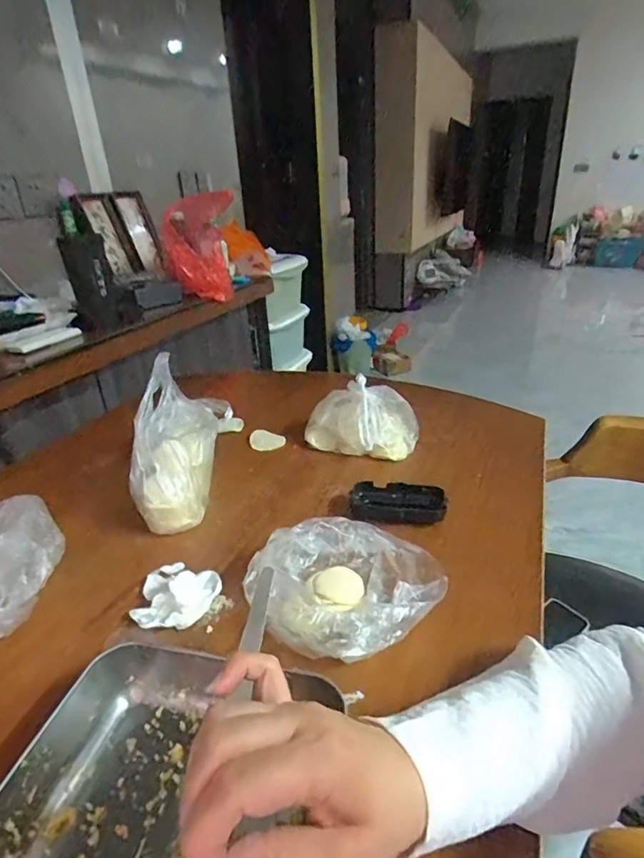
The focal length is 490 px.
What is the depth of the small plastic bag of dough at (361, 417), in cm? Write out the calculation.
Endpoints: (304, 431), (419, 430)
True size ≈ 16.4 cm
Apparent size = √((419 − 304)² + (431 − 430)²) = 115 px
Depth = focal length × true size / apparent size = 490 × 16.4 / 115 = 69.9 cm
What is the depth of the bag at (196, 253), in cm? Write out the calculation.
Endpoints: (203, 192), (202, 299)
True size ≈ 27.2 cm
Apparent size = √((203 − 202)² + (299 − 192)²) = 107 px
Depth = focal length × true size / apparent size = 490 × 27.2 / 107 = 124.6 cm
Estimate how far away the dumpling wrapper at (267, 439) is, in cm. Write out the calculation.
Endpoints: (249, 434), (284, 445)
True size ≈ 5.6 cm
Apparent size = √((284 − 249)² + (445 − 434)²) = 37 px
Depth = focal length × true size / apparent size = 490 × 5.6 / 37 = 74.2 cm
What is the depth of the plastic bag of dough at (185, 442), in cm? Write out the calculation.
Endpoints: (163, 352), (174, 534)
True size ≈ 22.8 cm
Apparent size = √((174 − 163)² + (534 − 352)²) = 182 px
Depth = focal length × true size / apparent size = 490 × 22.8 / 182 = 61.4 cm
